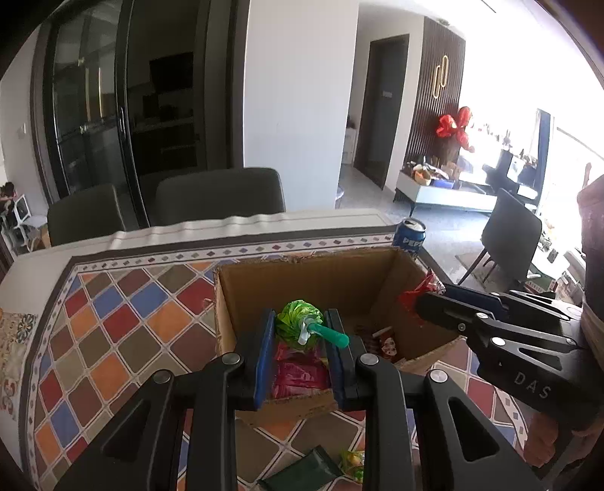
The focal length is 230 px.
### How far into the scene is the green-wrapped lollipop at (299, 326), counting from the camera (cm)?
11.0

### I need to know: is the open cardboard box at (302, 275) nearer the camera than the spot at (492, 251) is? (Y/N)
Y

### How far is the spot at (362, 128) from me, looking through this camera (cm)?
297.3

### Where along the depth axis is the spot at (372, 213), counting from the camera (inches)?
26.7

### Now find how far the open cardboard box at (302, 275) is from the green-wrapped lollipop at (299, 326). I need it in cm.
15.7

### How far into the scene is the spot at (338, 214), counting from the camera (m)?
0.649

